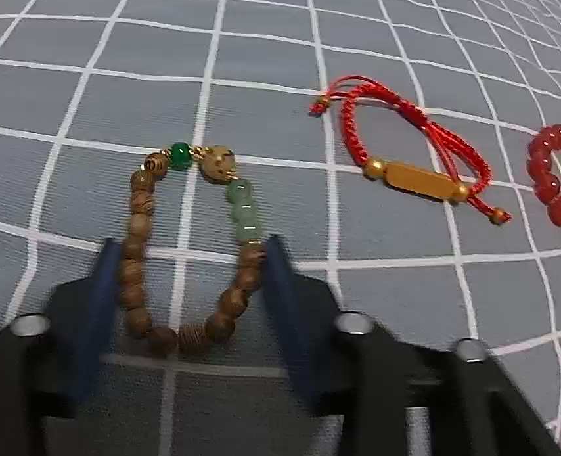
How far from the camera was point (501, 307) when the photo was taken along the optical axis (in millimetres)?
139

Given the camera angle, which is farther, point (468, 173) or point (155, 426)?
point (468, 173)

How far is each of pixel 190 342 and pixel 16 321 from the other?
0.050m

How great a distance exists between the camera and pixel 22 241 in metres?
0.108

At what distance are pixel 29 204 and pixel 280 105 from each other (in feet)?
0.339

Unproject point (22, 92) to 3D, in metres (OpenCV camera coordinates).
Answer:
(-0.103, -0.052, 0.131)

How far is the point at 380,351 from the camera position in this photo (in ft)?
0.256

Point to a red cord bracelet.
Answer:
(411, 151)

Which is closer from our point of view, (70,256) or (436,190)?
(70,256)

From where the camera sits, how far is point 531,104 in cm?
21.1

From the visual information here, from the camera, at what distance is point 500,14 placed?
0.275 metres

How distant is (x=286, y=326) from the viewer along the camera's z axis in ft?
0.302

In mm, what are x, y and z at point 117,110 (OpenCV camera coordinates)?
(-61, -44, 139)

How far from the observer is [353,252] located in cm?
13.5

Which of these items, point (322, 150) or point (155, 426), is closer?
point (155, 426)

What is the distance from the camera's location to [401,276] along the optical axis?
0.135 m

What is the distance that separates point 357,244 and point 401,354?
0.062 m

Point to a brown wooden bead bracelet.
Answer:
[188, 243]
